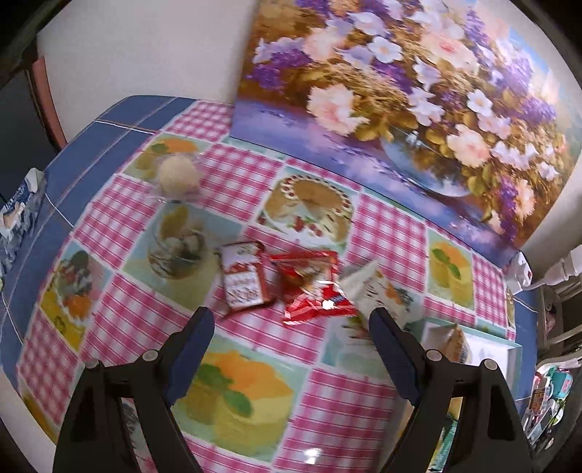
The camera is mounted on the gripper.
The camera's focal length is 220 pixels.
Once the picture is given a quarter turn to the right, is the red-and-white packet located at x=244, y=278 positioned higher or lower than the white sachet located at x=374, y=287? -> higher
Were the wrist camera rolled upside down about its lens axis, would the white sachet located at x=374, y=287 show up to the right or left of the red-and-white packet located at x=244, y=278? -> left
